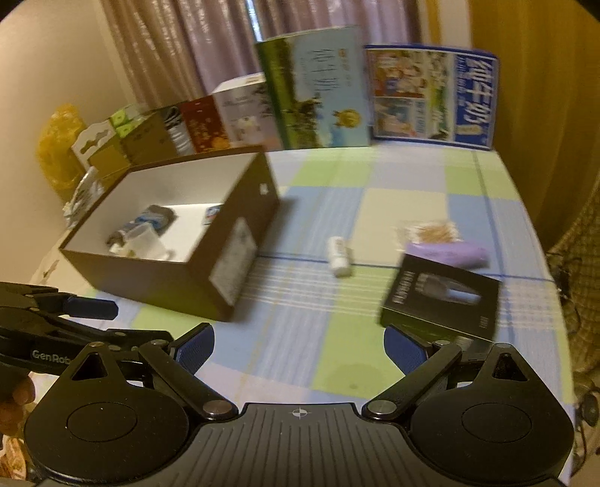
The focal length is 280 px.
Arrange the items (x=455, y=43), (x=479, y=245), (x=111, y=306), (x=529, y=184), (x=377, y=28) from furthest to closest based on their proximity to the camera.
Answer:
(x=377, y=28), (x=529, y=184), (x=455, y=43), (x=479, y=245), (x=111, y=306)

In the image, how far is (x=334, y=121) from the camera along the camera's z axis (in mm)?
547

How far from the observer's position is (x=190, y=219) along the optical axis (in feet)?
1.700

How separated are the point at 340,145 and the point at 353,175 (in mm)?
125

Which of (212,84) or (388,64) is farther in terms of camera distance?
(212,84)

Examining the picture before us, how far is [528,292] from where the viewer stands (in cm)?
27.5

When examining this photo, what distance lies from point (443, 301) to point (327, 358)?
0.452 ft

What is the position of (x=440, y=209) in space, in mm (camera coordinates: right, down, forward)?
(225, -76, 407)

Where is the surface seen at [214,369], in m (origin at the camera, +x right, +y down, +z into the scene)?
(-0.103, 0.133, 0.302)

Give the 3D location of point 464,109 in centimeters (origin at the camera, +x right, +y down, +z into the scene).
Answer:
(34.1, -31.0, 45.3)

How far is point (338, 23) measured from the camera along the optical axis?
98.4 centimetres

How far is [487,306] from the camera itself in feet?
0.785

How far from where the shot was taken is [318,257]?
1.288 feet

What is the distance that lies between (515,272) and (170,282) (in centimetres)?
44.7

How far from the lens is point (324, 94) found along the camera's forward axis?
0.503 meters

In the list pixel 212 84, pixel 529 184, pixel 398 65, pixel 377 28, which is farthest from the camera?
pixel 212 84

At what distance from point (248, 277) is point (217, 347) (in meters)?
0.112

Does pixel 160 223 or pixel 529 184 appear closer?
pixel 160 223

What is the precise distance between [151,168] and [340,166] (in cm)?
39.1

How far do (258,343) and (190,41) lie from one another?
169.2cm

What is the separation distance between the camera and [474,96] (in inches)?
16.52

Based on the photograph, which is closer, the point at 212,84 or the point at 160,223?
the point at 160,223

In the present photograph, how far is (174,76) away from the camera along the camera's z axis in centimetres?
137.4
